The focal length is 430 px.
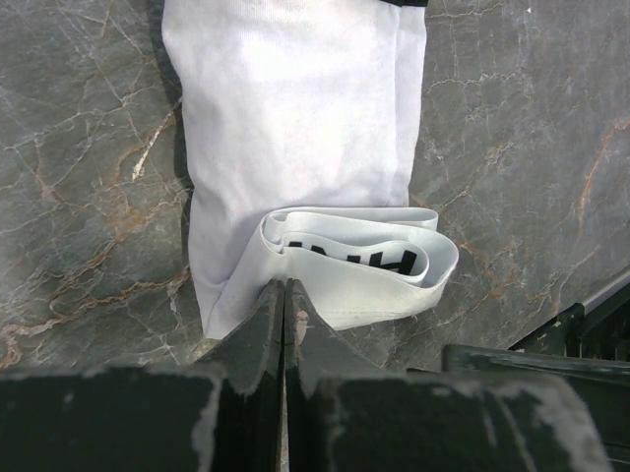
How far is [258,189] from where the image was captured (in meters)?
0.14

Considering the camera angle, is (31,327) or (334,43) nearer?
(31,327)

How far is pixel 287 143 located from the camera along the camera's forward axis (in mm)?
138

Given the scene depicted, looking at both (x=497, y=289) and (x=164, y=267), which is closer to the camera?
(x=164, y=267)

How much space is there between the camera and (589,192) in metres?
0.30

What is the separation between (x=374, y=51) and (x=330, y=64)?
0.067 feet

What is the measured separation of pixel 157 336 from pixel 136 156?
2.37 inches

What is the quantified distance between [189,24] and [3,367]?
0.375 ft

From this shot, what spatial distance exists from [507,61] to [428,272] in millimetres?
144

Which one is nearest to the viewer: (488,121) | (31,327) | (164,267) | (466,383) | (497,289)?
(466,383)

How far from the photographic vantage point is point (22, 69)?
0.11 m

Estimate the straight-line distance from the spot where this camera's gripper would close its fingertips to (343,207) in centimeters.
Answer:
3.5

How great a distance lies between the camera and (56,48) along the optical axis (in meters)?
0.12

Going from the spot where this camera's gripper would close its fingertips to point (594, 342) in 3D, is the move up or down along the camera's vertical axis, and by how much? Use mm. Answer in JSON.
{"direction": "down", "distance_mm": 58}

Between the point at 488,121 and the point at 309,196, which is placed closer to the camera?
the point at 309,196

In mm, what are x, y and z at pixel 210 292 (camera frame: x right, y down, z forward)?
(-35, 19, 141)

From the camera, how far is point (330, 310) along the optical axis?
15.1cm

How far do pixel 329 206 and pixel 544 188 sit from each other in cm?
18.3

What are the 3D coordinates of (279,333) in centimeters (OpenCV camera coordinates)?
(-0.8, 2.2, 9.6)

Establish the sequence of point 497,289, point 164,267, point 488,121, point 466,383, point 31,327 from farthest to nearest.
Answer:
point 497,289 → point 488,121 → point 164,267 → point 31,327 → point 466,383

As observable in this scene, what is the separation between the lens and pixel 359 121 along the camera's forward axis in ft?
0.50

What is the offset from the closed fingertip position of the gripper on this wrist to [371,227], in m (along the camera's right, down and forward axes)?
(0.031, -0.022, 0.003)

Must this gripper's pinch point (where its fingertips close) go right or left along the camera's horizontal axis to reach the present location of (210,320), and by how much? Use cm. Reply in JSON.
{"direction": "left", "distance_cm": 2.5}

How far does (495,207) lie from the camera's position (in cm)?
24.3

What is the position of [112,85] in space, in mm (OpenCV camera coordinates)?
(-61, -46, 124)

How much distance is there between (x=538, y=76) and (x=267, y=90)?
0.19 meters

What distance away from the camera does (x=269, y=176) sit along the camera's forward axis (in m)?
0.14
